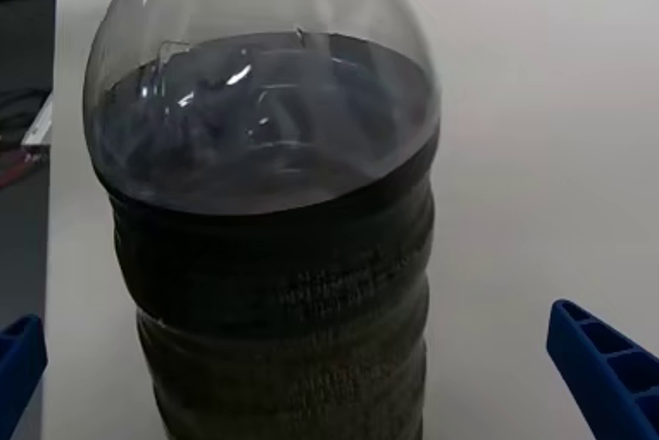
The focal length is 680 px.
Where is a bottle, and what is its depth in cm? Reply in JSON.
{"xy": [264, 133], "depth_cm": 10.6}
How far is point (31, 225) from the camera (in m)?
1.675
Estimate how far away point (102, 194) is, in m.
0.313
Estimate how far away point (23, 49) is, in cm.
255.8
